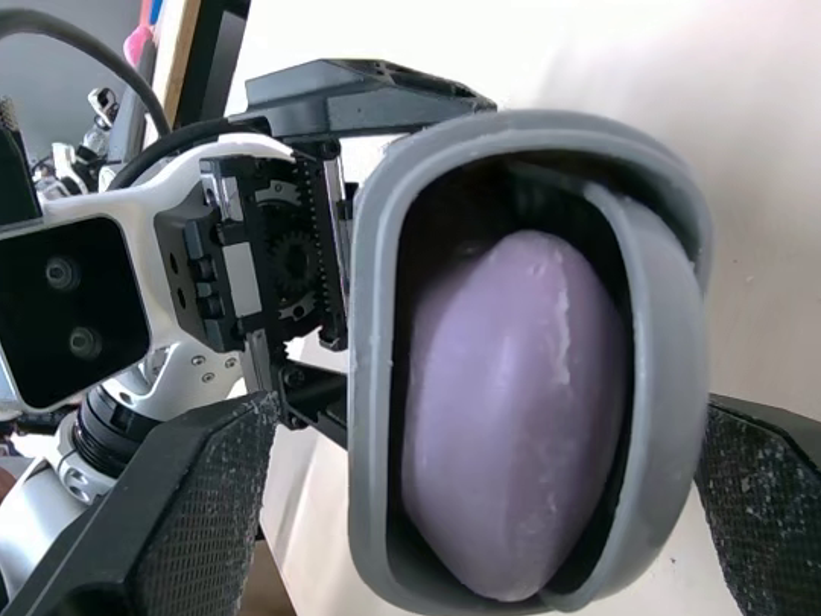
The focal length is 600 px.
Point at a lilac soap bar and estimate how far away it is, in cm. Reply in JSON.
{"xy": [516, 394], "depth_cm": 6.3}
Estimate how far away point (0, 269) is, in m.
0.119
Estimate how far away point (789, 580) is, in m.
0.069
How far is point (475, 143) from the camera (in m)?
0.068
